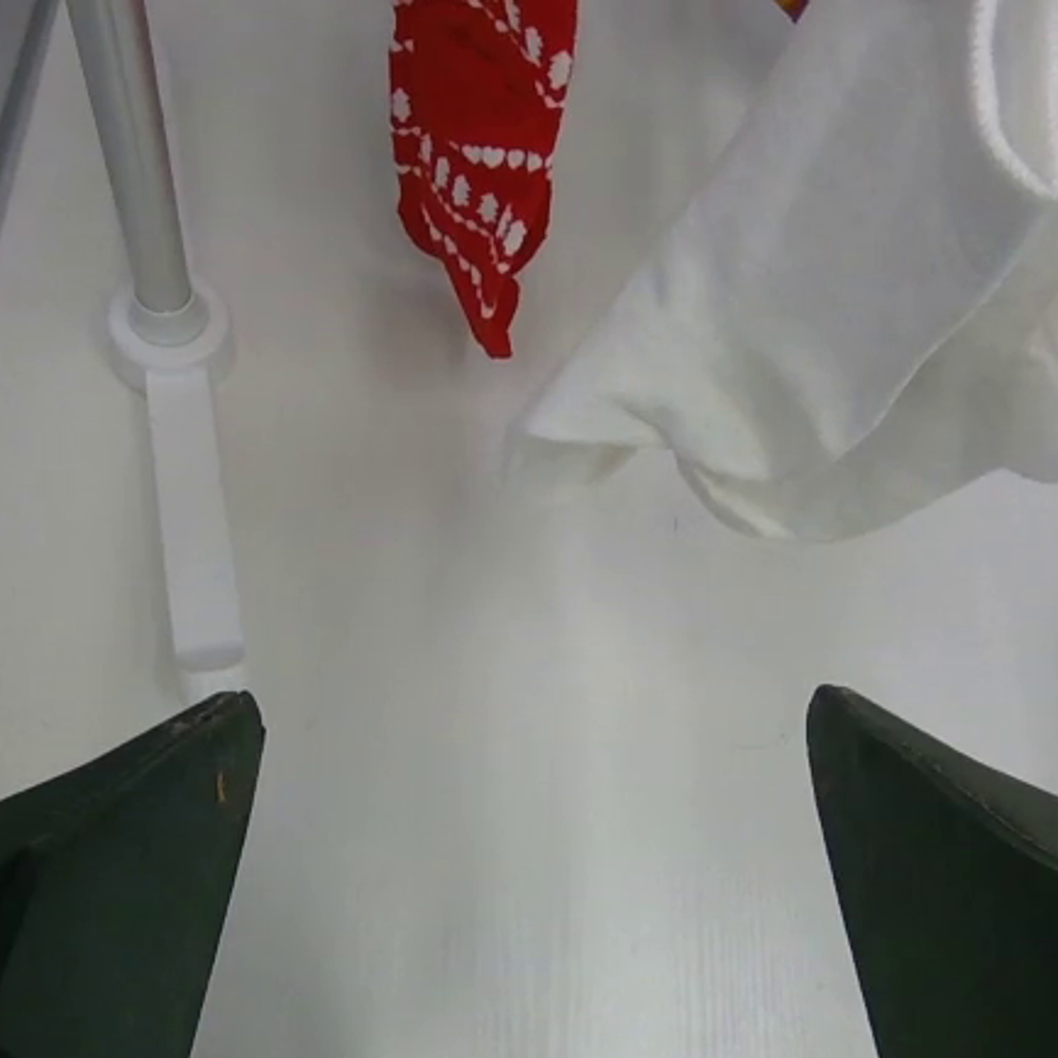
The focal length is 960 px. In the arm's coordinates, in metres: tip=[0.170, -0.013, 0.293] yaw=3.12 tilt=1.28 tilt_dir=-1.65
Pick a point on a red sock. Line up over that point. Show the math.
Red sock: pixel (482, 147)
Going straight down, the gripper lands at: (402, 890)
Offset right in the image ≈ 0.006 m
Offset up in the image ≈ 0.272 m
Image right, in the arm's axes = (cos(yaw), sin(yaw)) = (cos(3.12), sin(3.12)) = (-1.000, 0.022)
Image up, in the arm's axes = (-sin(yaw), cos(yaw)) = (-0.022, -1.000)
Move = offset right × image right + offset up × image up = 0.006 × (-1.000, 0.022) + 0.272 × (-0.022, -1.000) = (-0.012, -0.272) m
New position = tip + move = (0.170, -0.013) + (-0.012, -0.272) = (0.158, -0.285) m
Distance to move = √((-0.012)² + (-0.272)²) = 0.272 m
Lined up before moving (within 0.02 m)? 0.272 ≥ 0.02, so no
